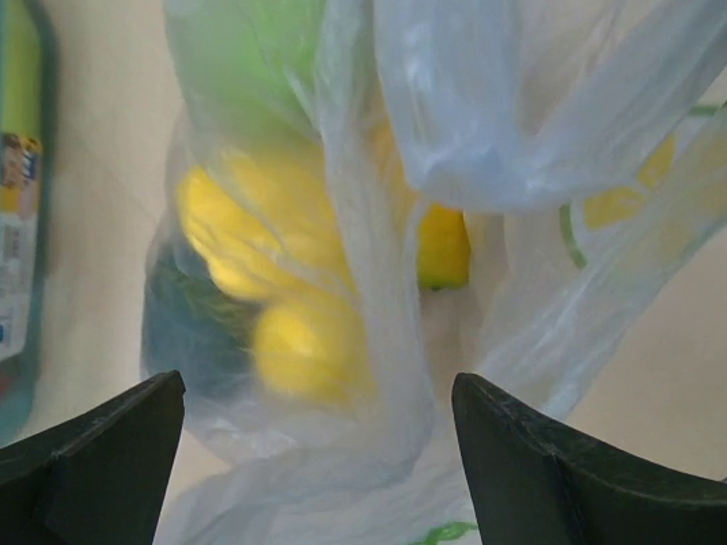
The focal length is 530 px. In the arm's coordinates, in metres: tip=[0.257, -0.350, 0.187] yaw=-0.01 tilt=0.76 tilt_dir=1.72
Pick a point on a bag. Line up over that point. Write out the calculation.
Bag: pixel (302, 537)
Going straight down, the gripper lands at: (371, 314)
Error right in the picture ≈ -0.045 m
Error up in the picture ≈ -0.143 m
Picture right, in the arm's axes = (cos(yaw), sin(yaw)) = (cos(-0.01), sin(-0.01)) = (1.000, -0.010)
Picture up, in the arm's axes = (-sin(yaw), cos(yaw)) = (0.010, 1.000)
Move = error right * picture right + error up * picture up = -0.045 * (1.000, -0.010) + (-0.143) * (0.010, 1.000) = (-0.046, -0.143) m
Target = tip + move = (0.257, -0.350) + (-0.046, -0.143) = (0.211, -0.493) m
Distance to move = sqrt((-0.046)^2 + (-0.143)^2) = 0.150 m
Lined up already (within 0.02 m)? 0.150 >= 0.02, so no
